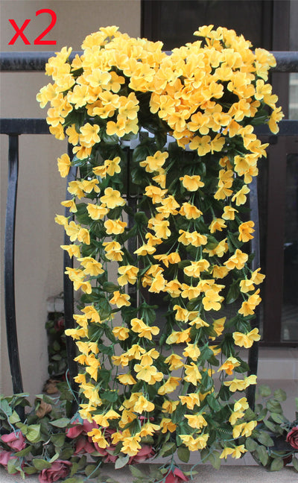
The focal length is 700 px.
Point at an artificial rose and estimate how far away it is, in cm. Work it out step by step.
Pixel: (80, 428)
Endpoints: (66, 434), (95, 422)
Apparent span = √((95 − 66)² + (434 − 422)²) = 31 px
True span ≈ 5.9 cm
Depth = focal length × true span / apparent span = 700 × 5.9 / 31 = 133.2 cm
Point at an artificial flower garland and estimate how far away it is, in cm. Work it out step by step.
Pixel: (165, 231)
Endpoints: (159, 43), (165, 455)
Apparent span = √((165 − 159)² + (455 − 43)²) = 412 px
True span ≈ 72.0 cm
Depth = focal length × true span / apparent span = 700 × 72.0 / 412 = 122.3 cm
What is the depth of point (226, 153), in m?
1.23
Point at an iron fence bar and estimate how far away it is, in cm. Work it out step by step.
Pixel: (11, 264)
Endpoints: (11, 135), (20, 414)
Apparent span = √((20 − 11)² + (414 − 135)²) = 279 px
True span ≈ 55.0 cm
Depth = focal length × true span / apparent span = 700 × 55.0 / 279 = 138.0 cm
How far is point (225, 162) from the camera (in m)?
1.23
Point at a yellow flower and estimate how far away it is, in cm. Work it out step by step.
Pixel: (194, 441)
Endpoints: (182, 440), (206, 443)
Apparent span = √((206 − 182)² + (443 − 440)²) = 24 px
True span ≈ 4.3 cm
Depth = focal length × true span / apparent span = 700 × 4.3 / 24 = 125.4 cm
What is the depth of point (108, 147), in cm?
122.7
